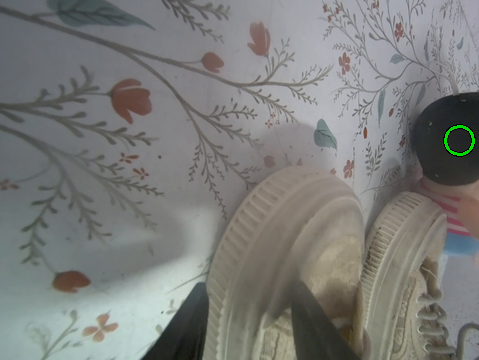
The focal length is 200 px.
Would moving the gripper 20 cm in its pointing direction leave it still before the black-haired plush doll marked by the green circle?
no
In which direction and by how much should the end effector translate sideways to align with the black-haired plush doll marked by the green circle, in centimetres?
19.2 cm right
